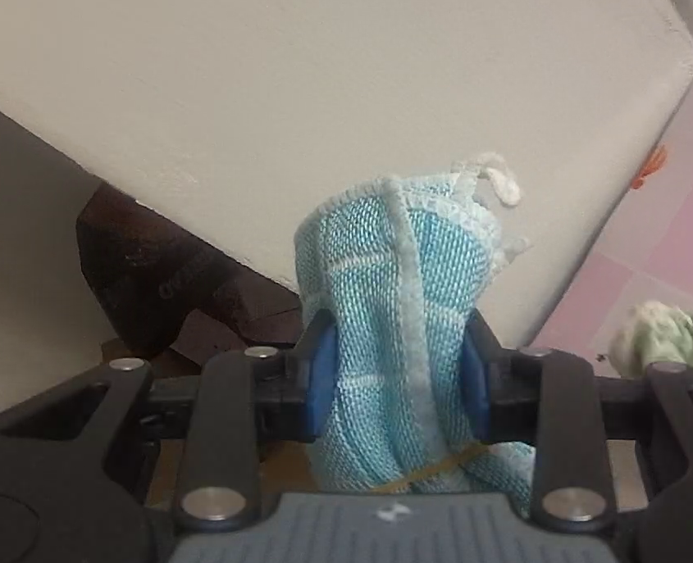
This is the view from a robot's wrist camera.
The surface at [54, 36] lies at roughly 223 millimetres from the camera.
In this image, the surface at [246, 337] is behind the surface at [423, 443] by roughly 579 millimetres.
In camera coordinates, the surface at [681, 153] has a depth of 361 millimetres.
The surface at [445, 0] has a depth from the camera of 281 millimetres.
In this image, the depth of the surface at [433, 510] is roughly 62 millimetres.
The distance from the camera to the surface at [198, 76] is 256 millimetres.
